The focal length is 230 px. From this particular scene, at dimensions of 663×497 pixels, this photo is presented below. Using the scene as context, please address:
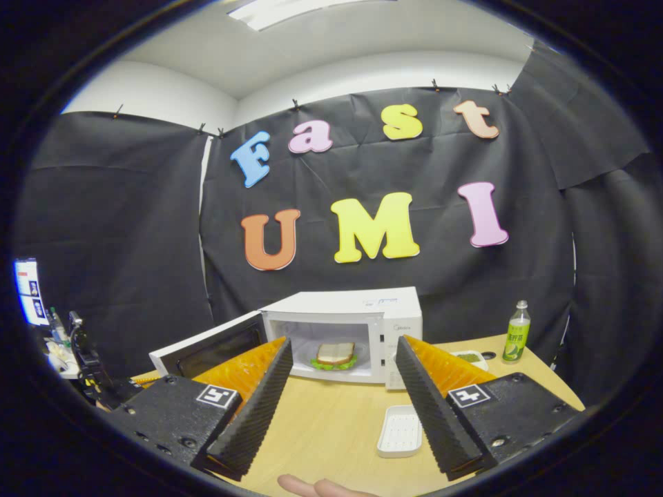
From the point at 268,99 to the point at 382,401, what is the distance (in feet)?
7.537

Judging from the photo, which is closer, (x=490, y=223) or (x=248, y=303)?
(x=490, y=223)

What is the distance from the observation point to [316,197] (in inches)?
38.12

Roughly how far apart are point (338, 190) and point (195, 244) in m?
0.878

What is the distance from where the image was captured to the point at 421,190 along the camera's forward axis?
842 mm

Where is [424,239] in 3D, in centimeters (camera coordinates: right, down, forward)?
(36.9, -4.3, 82.7)

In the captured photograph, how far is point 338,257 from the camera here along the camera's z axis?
3.026 ft

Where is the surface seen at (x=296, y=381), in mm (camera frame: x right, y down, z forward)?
(-106, 440, 534)

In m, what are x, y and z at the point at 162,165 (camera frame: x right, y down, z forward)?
(-1.013, -0.570, 0.940)

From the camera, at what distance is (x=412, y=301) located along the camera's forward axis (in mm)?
521

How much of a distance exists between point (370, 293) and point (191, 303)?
980 millimetres

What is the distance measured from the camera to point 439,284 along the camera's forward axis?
789 mm

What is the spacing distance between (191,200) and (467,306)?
1527mm

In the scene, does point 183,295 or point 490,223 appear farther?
point 183,295

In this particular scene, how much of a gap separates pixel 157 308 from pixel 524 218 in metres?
1.787

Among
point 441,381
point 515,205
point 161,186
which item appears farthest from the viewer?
point 161,186

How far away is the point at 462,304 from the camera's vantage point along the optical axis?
75.7 centimetres

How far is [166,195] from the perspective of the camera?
973 millimetres

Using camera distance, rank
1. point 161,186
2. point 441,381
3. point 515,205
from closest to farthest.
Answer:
point 441,381, point 515,205, point 161,186

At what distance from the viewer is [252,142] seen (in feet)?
3.404

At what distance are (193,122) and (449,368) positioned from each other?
2072mm

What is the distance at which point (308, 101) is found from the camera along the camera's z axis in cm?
106.9

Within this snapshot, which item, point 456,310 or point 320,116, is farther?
point 320,116
